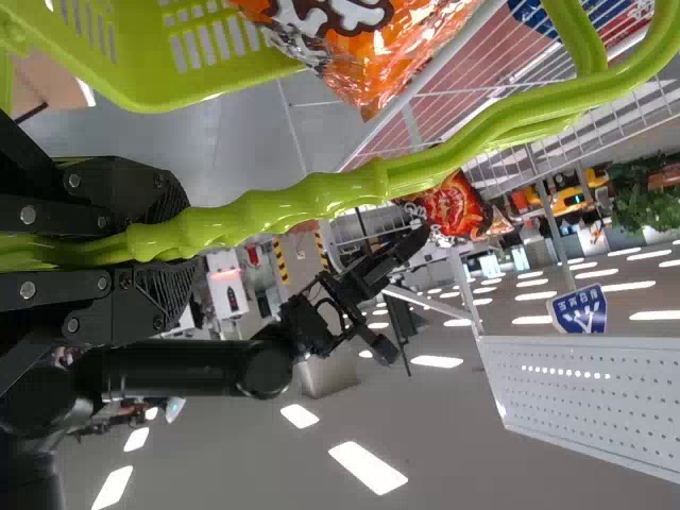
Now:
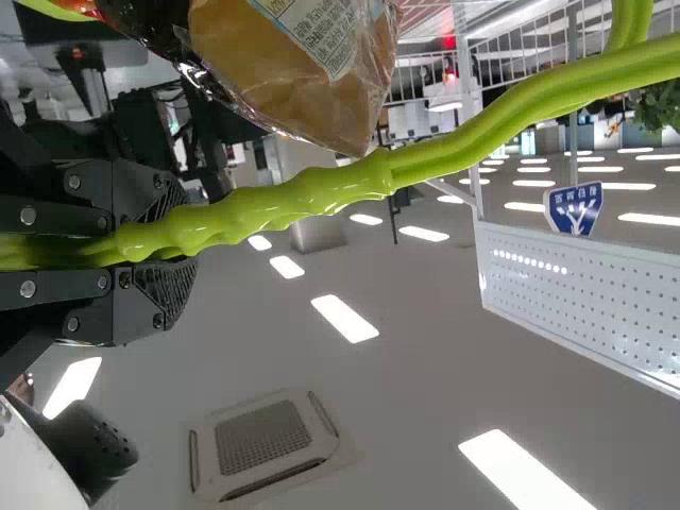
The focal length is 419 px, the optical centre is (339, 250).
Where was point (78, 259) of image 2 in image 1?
on the gripper
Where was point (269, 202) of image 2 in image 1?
moved
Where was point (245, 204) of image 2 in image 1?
moved
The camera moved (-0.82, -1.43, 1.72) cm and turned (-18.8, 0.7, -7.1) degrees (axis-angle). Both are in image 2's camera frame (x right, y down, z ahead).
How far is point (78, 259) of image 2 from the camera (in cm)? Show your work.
In image 1: it moves with the camera, so can't triangulate
Depth ~ 13.6 cm
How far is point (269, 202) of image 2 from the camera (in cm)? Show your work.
In image 1: it moved, so can't triangulate
Depth ~ 12.8 cm
